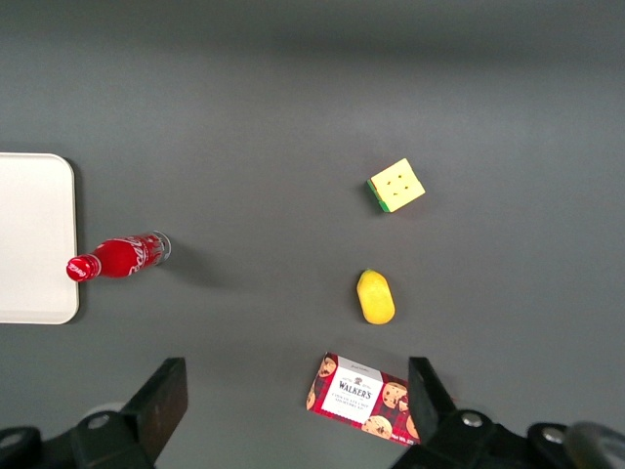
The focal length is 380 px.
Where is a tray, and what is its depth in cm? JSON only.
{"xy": [35, 237], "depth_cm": 59.1}
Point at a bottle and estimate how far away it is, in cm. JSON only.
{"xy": [118, 257], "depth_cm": 46.4}
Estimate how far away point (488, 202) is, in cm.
58.7
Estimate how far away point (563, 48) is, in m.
0.570
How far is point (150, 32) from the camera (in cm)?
56.8
